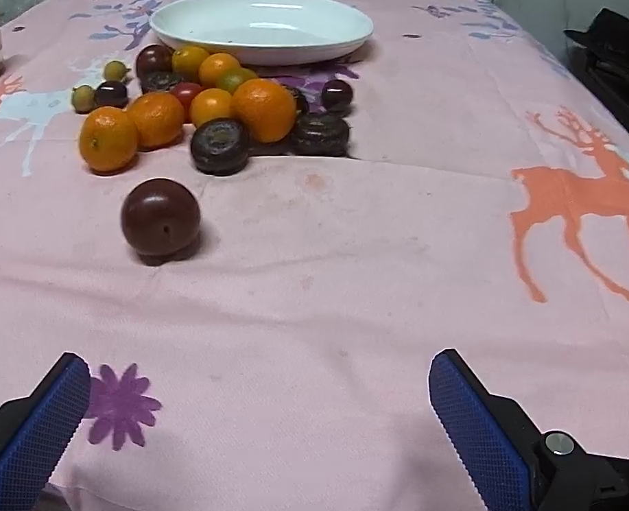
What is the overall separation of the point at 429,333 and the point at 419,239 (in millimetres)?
63

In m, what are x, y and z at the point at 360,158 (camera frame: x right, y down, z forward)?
(0.032, -0.066, 0.286)

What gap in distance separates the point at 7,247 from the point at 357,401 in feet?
0.69

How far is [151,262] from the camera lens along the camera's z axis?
20.3 cm

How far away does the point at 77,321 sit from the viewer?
16.3cm

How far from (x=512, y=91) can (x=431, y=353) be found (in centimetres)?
34.5

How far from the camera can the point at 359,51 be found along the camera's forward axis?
17.11 inches

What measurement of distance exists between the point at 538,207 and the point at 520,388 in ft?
0.48

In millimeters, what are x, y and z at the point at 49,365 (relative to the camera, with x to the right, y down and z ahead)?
(-108, 47, 146)

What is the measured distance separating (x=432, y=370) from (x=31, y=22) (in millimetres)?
758

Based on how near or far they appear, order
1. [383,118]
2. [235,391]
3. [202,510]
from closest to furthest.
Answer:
[202,510]
[235,391]
[383,118]

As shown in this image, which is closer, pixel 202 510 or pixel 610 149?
pixel 202 510

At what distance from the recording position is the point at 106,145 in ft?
0.78

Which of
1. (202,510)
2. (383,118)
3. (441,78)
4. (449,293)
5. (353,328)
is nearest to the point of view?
(202,510)

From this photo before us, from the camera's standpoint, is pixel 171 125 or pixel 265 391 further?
pixel 171 125

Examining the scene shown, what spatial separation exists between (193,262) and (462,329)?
0.14 metres

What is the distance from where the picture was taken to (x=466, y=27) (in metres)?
0.54

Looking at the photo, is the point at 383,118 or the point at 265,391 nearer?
the point at 265,391

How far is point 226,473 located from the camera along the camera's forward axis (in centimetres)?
13.0

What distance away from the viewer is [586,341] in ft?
0.63

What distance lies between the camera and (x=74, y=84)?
13.83 inches

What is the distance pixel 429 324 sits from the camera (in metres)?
0.19

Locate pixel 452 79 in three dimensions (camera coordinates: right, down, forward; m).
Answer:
(0.148, -0.180, 0.399)
